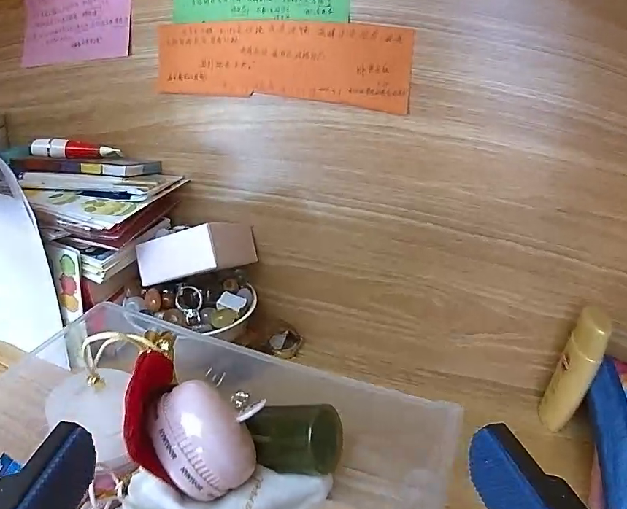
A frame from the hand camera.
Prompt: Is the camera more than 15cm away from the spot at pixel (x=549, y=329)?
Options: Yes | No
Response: Yes

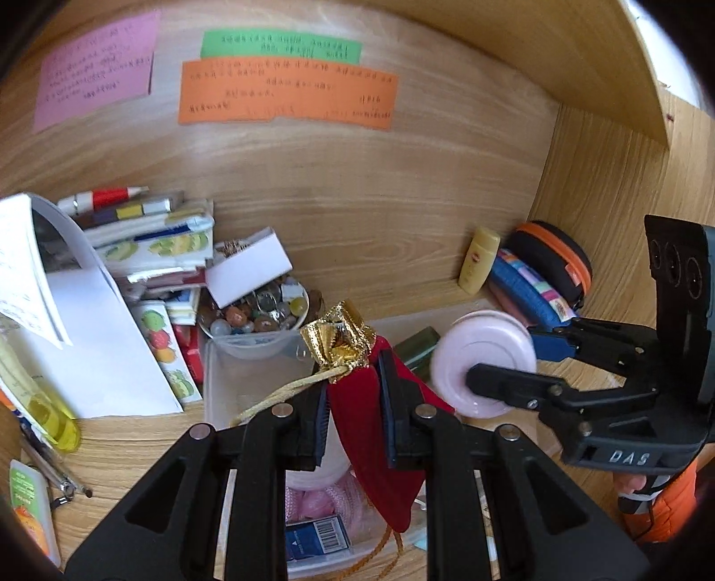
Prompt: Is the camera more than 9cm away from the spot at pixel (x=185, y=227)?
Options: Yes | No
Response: Yes

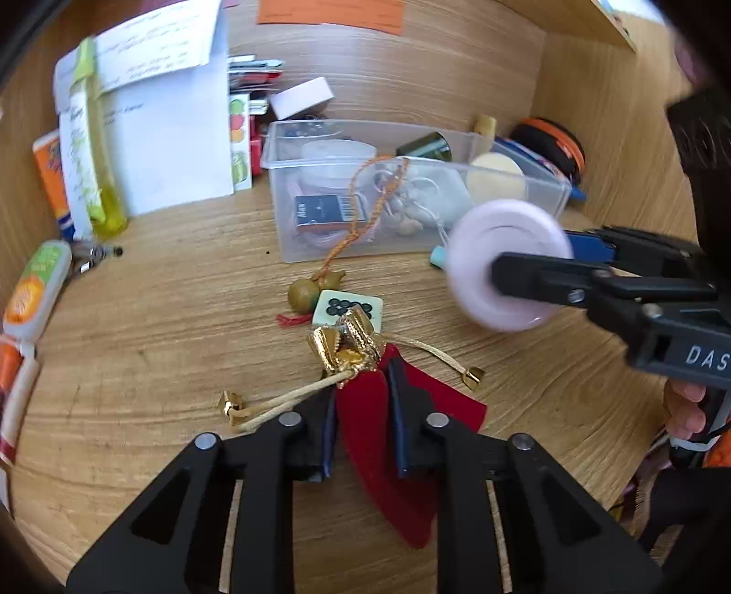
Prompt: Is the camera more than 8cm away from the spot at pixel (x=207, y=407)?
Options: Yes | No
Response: Yes

